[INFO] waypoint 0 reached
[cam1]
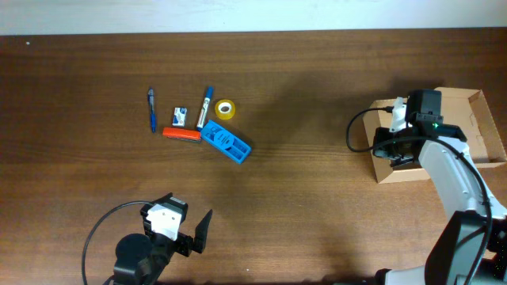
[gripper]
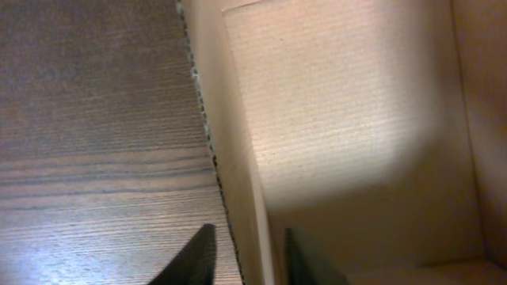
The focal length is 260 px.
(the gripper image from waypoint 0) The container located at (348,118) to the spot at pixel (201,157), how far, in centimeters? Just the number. 9.8
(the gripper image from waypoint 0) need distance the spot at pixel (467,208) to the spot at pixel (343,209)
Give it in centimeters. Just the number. 7.4
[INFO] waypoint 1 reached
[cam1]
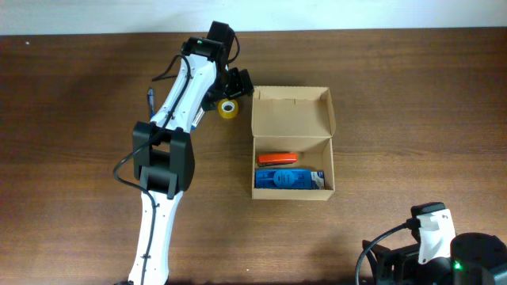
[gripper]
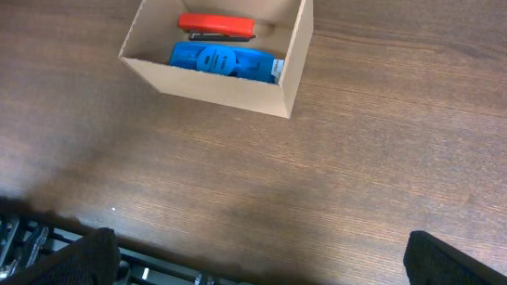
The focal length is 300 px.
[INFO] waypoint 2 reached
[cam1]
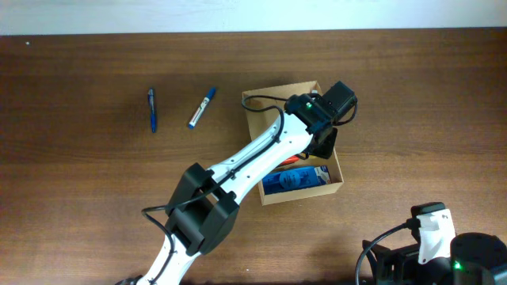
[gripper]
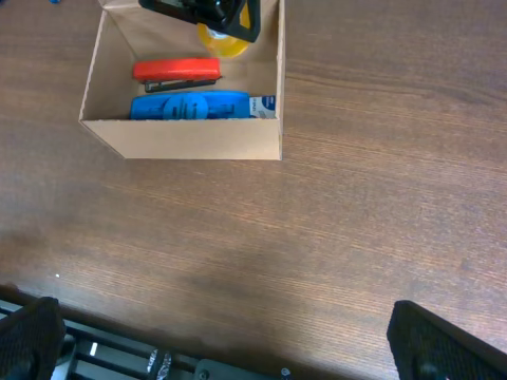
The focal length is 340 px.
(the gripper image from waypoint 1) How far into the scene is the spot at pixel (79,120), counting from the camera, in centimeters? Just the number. 45.3
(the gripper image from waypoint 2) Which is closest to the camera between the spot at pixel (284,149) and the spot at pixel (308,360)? spot at pixel (308,360)
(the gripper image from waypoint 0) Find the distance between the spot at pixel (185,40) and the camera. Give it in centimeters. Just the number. 16.6
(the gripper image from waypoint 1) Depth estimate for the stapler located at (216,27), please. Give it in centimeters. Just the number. 39.9
